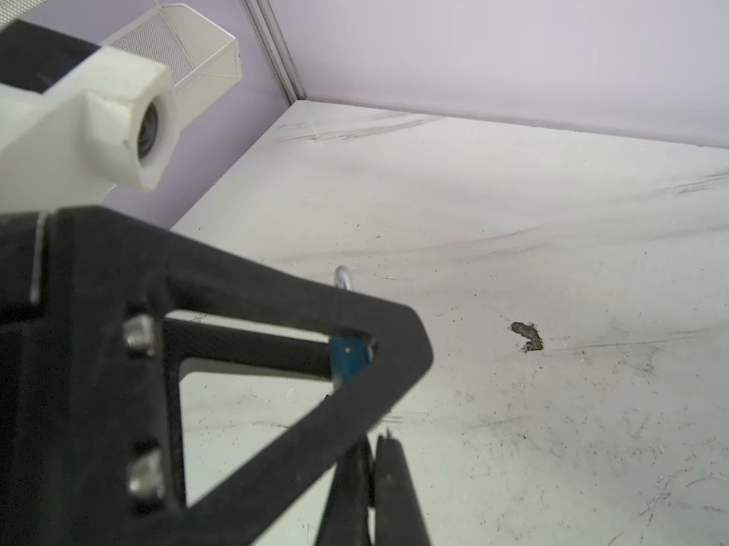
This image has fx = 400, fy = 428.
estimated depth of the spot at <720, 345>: 31.1 cm
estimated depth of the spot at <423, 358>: 9.7 cm
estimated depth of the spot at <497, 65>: 50.4 cm
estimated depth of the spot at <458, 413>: 33.9 cm
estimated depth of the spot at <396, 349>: 9.5 cm
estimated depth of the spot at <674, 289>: 34.3 cm
